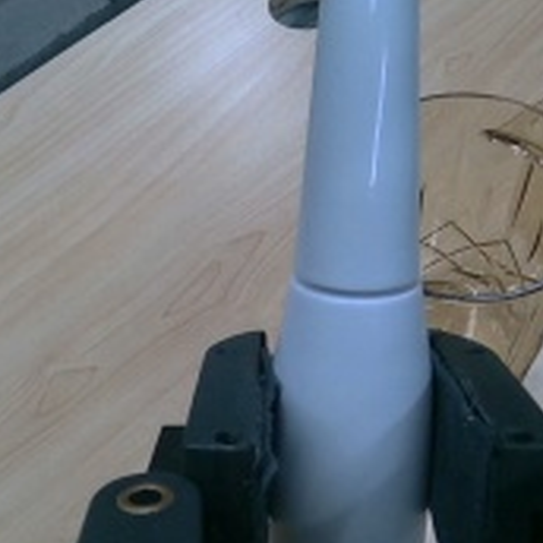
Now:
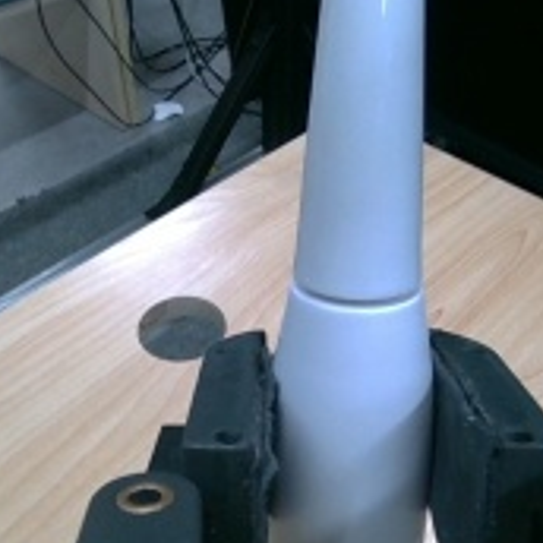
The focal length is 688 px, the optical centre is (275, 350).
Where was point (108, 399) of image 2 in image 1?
[248, 65]
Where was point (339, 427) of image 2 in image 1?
moved
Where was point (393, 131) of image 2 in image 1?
moved
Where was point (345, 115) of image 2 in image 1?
moved
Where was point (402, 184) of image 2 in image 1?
moved
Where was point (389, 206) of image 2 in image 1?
moved
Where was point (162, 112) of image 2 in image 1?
out of view
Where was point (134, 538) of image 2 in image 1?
on the gripper
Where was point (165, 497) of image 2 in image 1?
on the gripper
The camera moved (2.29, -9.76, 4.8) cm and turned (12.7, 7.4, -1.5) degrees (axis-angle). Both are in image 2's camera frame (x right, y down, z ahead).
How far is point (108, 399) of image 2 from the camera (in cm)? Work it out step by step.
Same point in image 1: (248, 65)
Lens distortion: small
Without the rotation = (248, 65) rotated by (-12.7, -7.4, 1.5) degrees = (167, 227)
Shift in y = 227 - 399 = -172 px
Pixels from centre = 227 - 350 = -123 px
Depth = (focal length * move down - pixels from centre * move ahead) / shift = (688 * (-9.76) - (-123) * 4.8) / (-172) = (-6714.88 - (-590.4)) / (-172) = -6124.48 / (-172) = 35.6 cm
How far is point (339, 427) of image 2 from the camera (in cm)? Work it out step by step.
Same point in image 1: it moved, so can't triangulate
Depth ~ 9.0 cm
